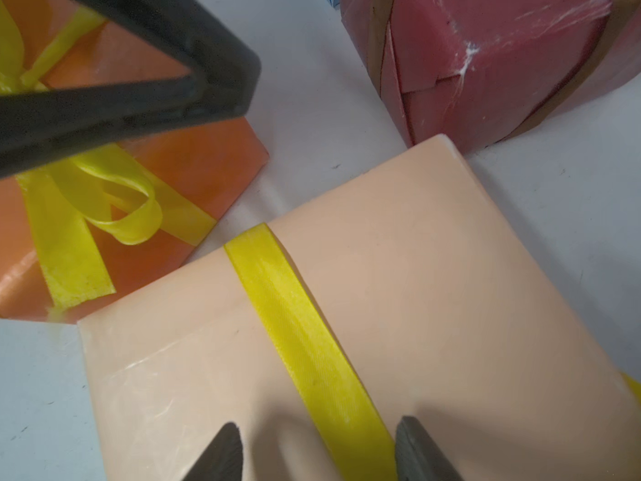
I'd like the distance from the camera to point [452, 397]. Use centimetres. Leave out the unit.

10.5

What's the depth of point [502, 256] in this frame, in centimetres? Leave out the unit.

12.2

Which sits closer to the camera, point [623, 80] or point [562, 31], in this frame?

point [562, 31]

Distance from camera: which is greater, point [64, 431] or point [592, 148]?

point [592, 148]

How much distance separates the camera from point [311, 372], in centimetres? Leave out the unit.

10.7

